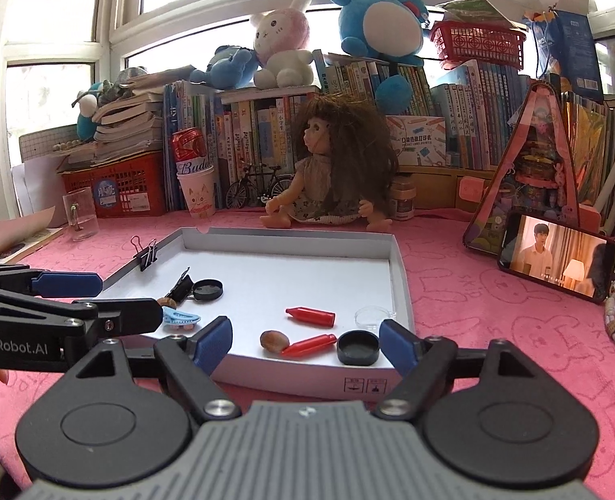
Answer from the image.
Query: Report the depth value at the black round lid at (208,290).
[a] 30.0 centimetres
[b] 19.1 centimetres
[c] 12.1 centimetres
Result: a
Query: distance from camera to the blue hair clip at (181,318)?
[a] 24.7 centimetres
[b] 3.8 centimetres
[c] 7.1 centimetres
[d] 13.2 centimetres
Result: a
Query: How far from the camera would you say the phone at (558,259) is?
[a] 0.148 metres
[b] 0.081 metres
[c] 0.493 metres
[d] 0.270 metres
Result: d
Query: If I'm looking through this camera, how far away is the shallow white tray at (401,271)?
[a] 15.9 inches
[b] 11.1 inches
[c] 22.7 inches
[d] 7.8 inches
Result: b
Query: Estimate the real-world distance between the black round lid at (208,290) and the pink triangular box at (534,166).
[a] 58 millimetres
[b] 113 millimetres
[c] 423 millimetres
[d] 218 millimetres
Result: c
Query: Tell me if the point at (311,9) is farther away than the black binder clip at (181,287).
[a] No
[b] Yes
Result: b
